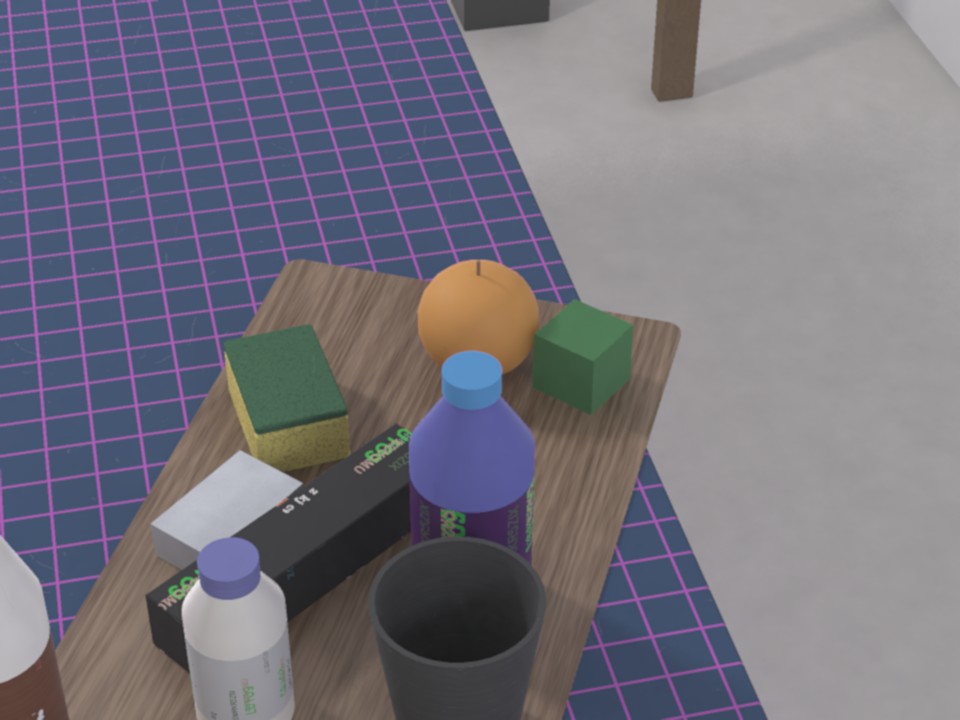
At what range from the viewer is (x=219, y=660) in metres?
0.93

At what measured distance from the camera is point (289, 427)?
3.636ft

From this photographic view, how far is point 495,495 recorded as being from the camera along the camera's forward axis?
0.96 meters

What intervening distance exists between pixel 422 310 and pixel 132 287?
223 mm

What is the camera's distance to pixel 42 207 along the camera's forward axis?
4.411ft

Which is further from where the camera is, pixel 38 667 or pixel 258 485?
pixel 258 485

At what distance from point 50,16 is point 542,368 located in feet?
2.02

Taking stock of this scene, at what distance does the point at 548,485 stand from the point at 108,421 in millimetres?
277

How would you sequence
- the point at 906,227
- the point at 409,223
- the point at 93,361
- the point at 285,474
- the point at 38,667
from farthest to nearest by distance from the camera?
1. the point at 906,227
2. the point at 409,223
3. the point at 93,361
4. the point at 285,474
5. the point at 38,667

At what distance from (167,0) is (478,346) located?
1.885 ft

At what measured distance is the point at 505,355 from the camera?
1.16m

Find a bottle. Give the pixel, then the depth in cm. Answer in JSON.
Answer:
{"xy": [237, 637], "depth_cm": 92.3}

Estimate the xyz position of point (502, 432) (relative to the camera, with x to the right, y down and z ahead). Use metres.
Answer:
(0.011, 0.037, 0.954)

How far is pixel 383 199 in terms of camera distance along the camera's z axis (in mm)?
1353

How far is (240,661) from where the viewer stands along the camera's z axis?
0.93 m

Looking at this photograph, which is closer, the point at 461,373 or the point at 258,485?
the point at 461,373

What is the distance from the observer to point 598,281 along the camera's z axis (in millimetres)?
2838

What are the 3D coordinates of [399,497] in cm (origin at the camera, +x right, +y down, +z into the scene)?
(-4.5, 7.8, 106.5)

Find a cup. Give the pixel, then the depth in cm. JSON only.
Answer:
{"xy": [457, 624], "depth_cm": 97.6}
